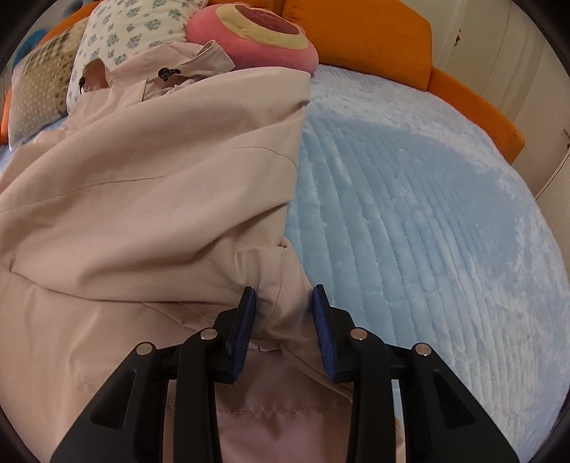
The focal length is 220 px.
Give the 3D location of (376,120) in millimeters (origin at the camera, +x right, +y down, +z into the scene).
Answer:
(157, -201, 318)

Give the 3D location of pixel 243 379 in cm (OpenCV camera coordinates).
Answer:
(-2.0, 6.8, 8.8)

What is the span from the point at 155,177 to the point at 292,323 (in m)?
0.141

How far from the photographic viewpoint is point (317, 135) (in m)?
0.223

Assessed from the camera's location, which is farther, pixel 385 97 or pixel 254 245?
pixel 385 97

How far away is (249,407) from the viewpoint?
0.255 ft

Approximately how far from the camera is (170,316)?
110mm

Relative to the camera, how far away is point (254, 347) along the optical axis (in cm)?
10.3

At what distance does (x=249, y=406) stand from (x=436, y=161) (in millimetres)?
350

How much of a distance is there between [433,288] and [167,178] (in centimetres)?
20.6

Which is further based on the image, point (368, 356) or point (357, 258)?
point (357, 258)

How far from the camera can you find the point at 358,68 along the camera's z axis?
0.559 metres

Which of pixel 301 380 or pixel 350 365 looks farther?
pixel 301 380

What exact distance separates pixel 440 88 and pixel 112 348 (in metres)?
1.046

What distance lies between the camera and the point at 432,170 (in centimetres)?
23.0

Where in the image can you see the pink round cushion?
(257, 36)

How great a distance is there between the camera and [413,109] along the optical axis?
0.421 meters

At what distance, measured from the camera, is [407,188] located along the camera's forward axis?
19.0 centimetres
